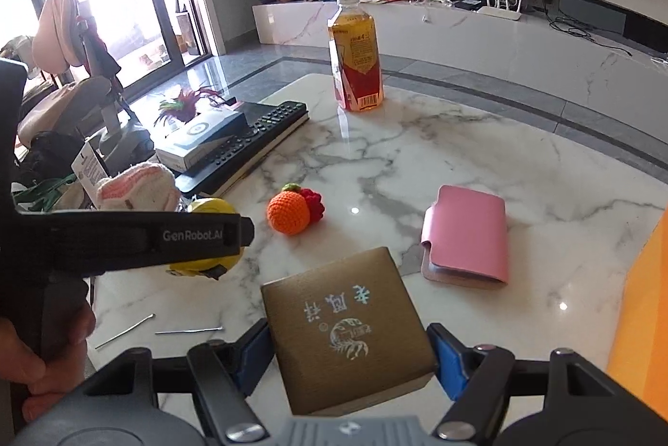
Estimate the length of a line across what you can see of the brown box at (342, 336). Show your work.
Real size ≈ 4.8 cm
Edge pixels: (277, 358), (416, 312)
Apparent size = √((416 − 277)² + (358 − 312)²) = 146 px
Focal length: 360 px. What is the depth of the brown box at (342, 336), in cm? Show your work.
Distance = focal length × real size / apparent size = 360 × 4.8 / 146 = 11.8 cm
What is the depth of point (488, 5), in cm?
133.9
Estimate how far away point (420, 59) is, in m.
1.617
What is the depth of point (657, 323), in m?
0.159
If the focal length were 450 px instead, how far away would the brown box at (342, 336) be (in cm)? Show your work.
Distance = focal length × real size / apparent size = 450 × 4.8 / 146 = 14.8 cm
